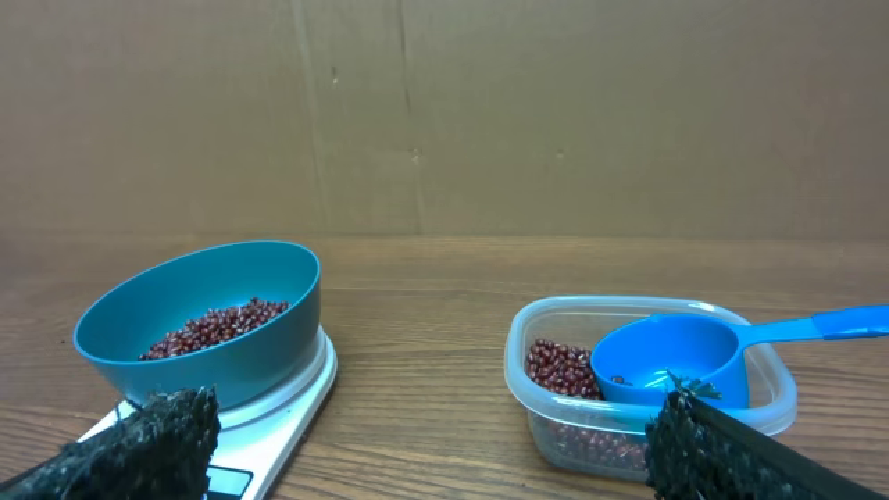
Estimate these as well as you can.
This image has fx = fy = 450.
* **hand lateral shift for the blue bowl located at 211,278 (cm; use signs: + is left):** +20.8
* **move to the scale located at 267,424 in tool frame (cm; count left and down and forward as positive):** (+12.3, +17.2, +16.2)
* **the small blue plastic scoop separation from fingertips (cm):** 26.7
